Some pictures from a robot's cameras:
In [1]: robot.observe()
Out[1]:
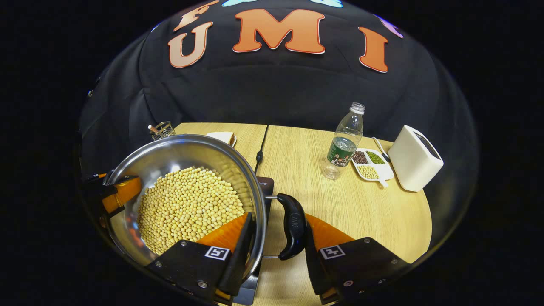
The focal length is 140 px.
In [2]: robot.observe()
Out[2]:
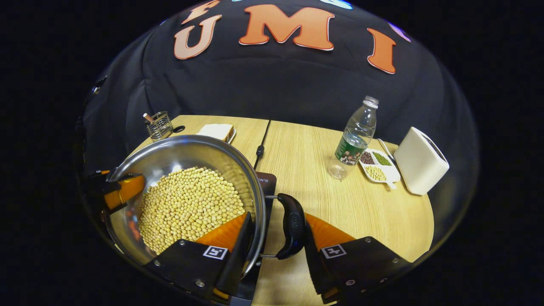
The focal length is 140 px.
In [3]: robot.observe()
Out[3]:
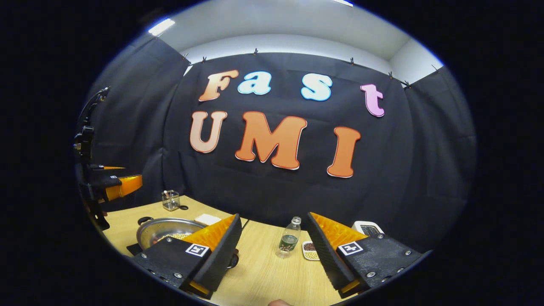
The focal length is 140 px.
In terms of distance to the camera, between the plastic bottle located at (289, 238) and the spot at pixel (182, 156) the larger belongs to the spot at pixel (182, 156).
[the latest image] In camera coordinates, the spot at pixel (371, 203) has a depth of 0.61 m.
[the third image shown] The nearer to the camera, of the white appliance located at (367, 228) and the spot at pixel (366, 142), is the white appliance located at (367, 228).
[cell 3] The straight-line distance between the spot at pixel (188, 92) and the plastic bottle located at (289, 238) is 1.09 m.
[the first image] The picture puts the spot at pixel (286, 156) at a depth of 0.41 m.
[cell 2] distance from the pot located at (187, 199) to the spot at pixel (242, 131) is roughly 0.32 m
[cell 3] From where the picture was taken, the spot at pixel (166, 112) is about 0.69 m away.
